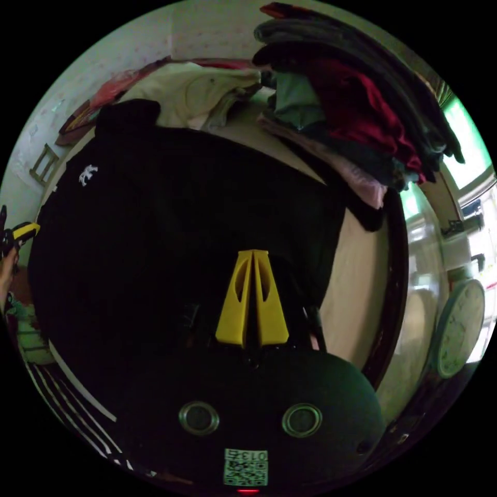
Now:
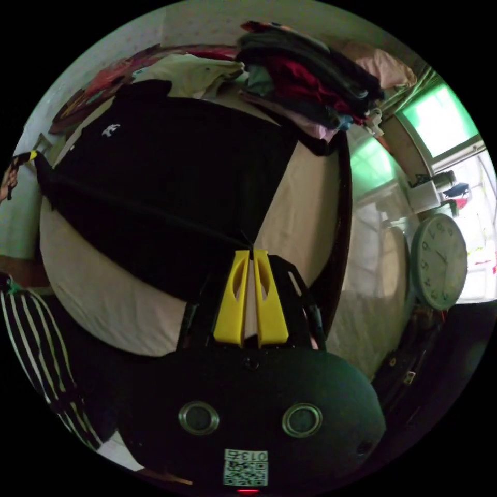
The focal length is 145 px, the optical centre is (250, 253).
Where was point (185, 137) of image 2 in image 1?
[172, 212]
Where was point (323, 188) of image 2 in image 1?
[371, 288]
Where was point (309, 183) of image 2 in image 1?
[357, 287]
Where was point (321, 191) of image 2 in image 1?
[369, 294]
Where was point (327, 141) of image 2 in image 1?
[382, 208]
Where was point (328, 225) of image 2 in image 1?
[367, 339]
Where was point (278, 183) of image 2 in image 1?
[320, 299]
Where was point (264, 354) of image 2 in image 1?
on the gripper
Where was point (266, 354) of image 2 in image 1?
on the gripper
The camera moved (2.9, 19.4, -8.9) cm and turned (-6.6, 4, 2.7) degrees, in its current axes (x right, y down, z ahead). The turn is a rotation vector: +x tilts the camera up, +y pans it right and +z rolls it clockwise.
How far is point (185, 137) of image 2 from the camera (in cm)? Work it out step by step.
Match in image 1: (172, 212)
Lens distortion: too large to triangulate
Depth by eye ≈ 25.3 cm
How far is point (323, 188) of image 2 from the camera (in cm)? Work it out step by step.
Match in image 1: (371, 288)
Lens distortion: too large to triangulate
Depth by eye ≈ 32.1 cm
